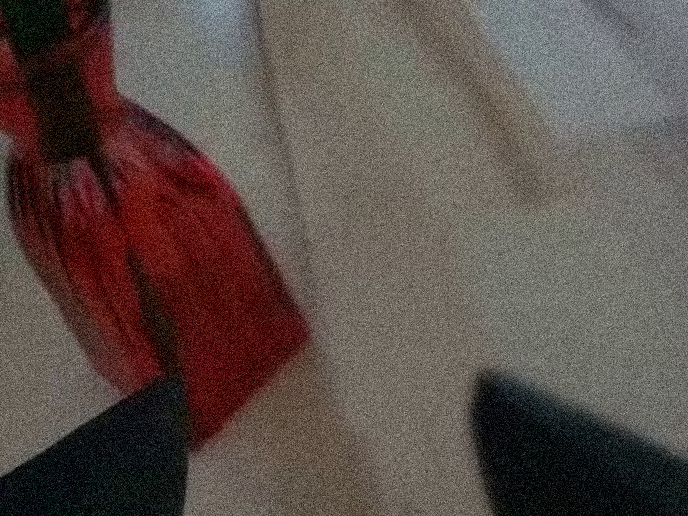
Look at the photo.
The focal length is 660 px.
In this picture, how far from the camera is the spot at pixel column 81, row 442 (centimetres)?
7.3cm or so.

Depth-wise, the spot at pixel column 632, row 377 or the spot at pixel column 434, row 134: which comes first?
That's the spot at pixel column 632, row 377.

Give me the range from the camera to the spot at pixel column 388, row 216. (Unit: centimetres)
That's 22.6cm.

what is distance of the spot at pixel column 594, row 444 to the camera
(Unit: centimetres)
Its depth is about 8.1cm.

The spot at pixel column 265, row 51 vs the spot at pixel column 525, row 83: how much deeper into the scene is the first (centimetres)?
by 5.2cm

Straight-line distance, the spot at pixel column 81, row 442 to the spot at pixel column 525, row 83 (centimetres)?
Around 23.1cm.

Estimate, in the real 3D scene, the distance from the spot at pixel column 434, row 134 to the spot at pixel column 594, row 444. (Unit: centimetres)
Roughly 18.4cm in a straight line.

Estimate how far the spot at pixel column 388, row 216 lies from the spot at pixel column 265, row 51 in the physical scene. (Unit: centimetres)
Approximately 13.3cm.

